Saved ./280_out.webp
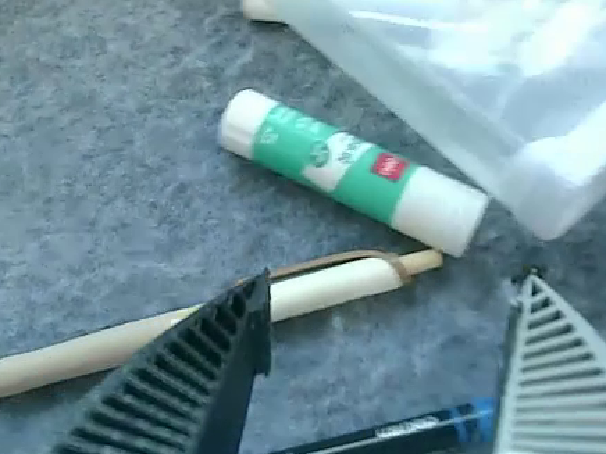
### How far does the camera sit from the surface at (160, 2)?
0.227 m

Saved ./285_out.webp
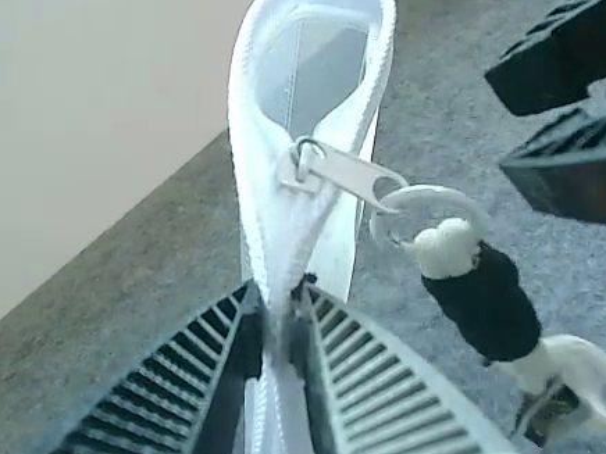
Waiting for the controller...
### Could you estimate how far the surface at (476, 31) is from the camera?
0.534 m

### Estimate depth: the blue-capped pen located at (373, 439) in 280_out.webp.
0.160 m

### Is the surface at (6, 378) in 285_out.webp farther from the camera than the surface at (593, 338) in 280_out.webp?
Yep

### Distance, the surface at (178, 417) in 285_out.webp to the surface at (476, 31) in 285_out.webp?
0.508 m

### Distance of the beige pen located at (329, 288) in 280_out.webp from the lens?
0.175 m

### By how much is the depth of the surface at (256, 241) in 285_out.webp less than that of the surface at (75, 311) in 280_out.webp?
0.037 m

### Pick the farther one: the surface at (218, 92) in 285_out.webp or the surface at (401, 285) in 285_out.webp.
The surface at (218, 92) in 285_out.webp

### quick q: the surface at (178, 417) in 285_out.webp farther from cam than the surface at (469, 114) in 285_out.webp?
Nope

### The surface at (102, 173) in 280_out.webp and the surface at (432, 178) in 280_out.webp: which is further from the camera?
The surface at (102, 173) in 280_out.webp

